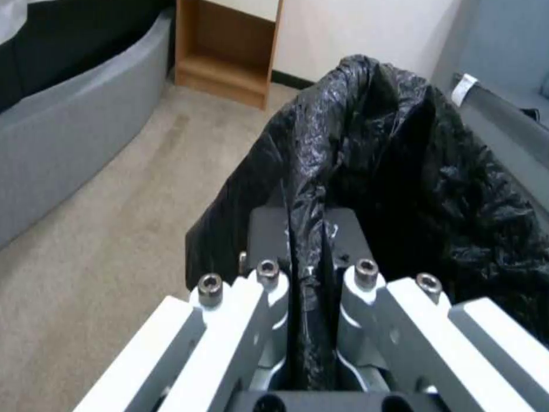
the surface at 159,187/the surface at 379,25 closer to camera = the surface at 159,187
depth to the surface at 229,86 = 1.229 m
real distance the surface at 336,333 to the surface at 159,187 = 0.763 m
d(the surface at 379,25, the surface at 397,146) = 1.439 m
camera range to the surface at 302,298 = 0.098 m
